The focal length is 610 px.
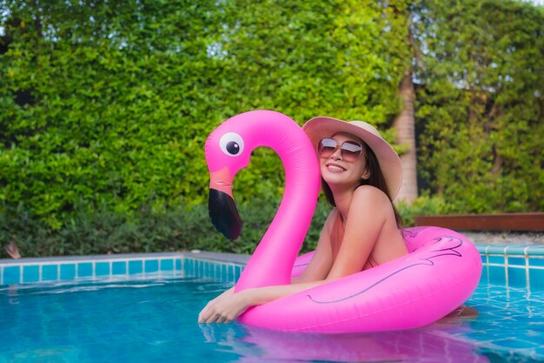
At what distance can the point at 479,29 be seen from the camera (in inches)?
318

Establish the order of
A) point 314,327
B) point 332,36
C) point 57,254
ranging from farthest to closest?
point 332,36 > point 57,254 > point 314,327

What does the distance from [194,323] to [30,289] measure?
210 cm

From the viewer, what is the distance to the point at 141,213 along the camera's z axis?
6578mm

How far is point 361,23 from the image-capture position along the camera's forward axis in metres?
7.56

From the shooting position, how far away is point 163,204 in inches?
267

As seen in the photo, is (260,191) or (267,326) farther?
(260,191)

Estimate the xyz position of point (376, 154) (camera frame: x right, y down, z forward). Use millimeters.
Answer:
(535, -138, 3141)

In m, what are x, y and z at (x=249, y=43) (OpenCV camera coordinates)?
(-0.26, -1.62, 7.20)

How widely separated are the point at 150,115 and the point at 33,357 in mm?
4693

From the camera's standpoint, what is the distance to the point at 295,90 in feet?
23.9

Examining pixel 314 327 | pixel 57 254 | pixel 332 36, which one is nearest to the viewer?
pixel 314 327

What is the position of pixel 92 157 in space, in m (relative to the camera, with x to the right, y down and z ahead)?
(-1.93, -0.26, 6.61)

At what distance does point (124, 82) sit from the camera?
679cm

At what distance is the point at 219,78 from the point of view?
7.15 m

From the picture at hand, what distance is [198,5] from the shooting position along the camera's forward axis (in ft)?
23.3

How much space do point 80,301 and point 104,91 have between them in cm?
331

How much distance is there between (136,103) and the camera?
6828 mm

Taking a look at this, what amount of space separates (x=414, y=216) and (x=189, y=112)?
9.22 ft

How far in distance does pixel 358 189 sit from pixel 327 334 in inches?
27.4

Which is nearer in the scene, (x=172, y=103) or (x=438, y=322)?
(x=438, y=322)

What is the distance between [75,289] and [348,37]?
180 inches
